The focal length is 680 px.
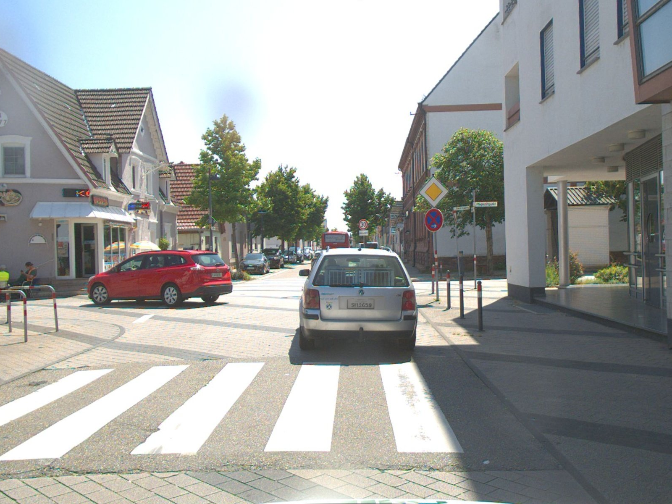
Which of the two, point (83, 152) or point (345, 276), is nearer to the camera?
point (345, 276)

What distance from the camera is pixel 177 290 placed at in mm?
18194

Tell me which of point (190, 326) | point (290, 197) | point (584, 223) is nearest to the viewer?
point (190, 326)

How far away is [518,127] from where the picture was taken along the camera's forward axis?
55.9 ft

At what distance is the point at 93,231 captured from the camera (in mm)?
34226

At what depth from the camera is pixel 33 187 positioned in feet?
88.0

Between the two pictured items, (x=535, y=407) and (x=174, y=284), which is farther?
(x=174, y=284)

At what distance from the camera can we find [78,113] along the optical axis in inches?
1257

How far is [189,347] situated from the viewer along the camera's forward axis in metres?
10.6

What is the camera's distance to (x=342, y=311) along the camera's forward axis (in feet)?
29.4

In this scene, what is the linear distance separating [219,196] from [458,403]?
35.5m

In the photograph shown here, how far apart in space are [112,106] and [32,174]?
24.8 feet

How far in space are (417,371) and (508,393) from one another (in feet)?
5.10

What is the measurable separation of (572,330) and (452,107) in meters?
30.4

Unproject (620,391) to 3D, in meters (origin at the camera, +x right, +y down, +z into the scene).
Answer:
(2.80, 1.31, 6.62)

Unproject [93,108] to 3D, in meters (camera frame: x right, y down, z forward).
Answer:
(-11.74, -6.64, 33.16)

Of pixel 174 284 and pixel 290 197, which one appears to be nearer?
pixel 174 284

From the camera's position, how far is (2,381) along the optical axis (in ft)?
28.2

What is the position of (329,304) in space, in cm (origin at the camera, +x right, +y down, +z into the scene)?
(-9, 66, 898)

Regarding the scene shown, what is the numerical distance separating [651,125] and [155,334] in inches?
369

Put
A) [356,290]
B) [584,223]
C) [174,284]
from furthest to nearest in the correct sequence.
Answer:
[584,223]
[174,284]
[356,290]

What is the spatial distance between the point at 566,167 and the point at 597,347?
872cm

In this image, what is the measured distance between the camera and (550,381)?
23.8 feet
